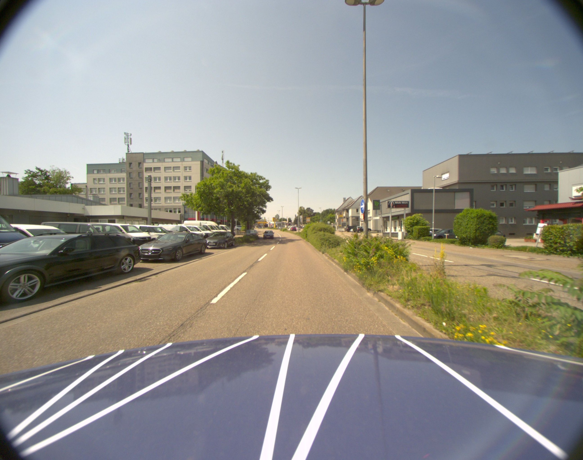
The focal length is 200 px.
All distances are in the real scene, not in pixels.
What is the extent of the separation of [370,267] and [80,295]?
7724 mm

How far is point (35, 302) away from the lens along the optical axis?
4.93 meters

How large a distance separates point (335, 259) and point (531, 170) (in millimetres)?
47014

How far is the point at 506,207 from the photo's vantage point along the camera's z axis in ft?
113

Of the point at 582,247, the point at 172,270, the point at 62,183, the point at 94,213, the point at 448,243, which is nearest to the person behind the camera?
the point at 172,270

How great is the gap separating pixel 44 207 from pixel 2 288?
25.7 m

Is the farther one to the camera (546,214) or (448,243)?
(546,214)

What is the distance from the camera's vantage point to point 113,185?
200ft

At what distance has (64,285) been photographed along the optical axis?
549 cm

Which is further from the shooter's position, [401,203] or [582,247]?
[401,203]

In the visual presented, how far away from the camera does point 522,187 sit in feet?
113

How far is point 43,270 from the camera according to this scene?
5016mm

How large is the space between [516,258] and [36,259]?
19604 mm

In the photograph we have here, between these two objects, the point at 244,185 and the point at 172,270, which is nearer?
the point at 172,270

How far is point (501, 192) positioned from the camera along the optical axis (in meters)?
34.4

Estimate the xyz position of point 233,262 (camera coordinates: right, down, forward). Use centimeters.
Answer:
(-312, 160, 1081)

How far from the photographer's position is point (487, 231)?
15.3 m

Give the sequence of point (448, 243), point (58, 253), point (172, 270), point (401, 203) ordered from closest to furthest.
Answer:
point (58, 253)
point (172, 270)
point (448, 243)
point (401, 203)

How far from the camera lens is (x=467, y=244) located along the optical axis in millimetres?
16484

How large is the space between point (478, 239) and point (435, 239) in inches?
237

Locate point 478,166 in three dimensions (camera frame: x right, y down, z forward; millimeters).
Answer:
(31417, -11067, 34525)

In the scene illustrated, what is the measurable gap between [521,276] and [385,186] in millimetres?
54214

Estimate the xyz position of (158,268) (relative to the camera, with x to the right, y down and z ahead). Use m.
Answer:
(-6.07, 1.63, 9.23)
